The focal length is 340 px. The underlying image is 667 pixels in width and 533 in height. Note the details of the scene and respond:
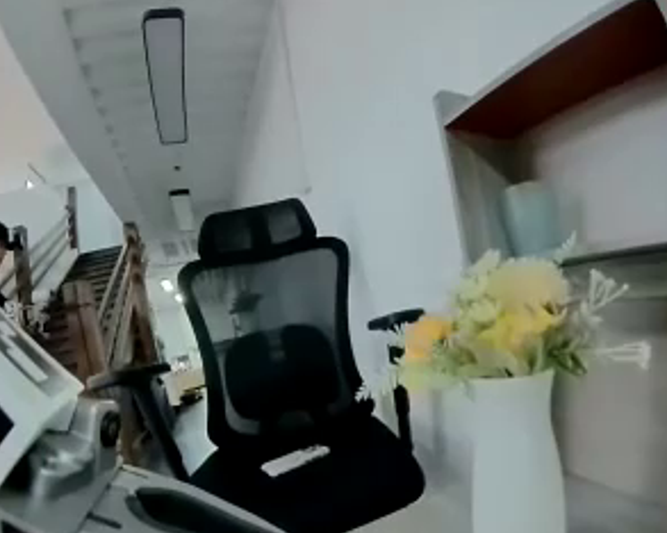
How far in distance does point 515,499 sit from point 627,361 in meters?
0.150

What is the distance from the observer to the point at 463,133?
0.490m

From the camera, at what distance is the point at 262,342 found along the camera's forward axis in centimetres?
100.7

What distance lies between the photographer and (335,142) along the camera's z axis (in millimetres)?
1215

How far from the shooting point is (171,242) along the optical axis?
484.2 centimetres

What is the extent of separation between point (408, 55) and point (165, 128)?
2139 mm

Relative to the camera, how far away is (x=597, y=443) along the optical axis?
0.362 meters

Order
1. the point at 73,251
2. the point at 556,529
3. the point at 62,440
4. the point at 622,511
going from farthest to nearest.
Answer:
the point at 73,251
the point at 622,511
the point at 556,529
the point at 62,440

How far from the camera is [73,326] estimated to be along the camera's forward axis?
1.888m

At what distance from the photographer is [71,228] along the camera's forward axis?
5.789 meters

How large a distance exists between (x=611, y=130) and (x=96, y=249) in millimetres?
7174

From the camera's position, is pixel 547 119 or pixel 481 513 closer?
pixel 481 513

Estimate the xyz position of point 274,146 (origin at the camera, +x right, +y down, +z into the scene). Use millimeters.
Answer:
(-349, -708, 2081)

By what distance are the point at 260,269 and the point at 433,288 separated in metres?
0.580

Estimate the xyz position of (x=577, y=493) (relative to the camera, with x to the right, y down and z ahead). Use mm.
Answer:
(353, 308, 342)

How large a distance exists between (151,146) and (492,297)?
3610 mm

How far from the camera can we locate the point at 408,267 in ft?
2.779

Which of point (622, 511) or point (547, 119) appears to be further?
point (547, 119)

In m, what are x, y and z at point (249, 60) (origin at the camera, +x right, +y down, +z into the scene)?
(-0.598, -1.461, 2.390)

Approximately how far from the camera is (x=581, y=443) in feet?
1.267

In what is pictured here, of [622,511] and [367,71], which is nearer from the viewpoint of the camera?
[622,511]

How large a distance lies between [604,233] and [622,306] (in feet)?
0.325

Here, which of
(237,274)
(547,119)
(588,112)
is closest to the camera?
(588,112)
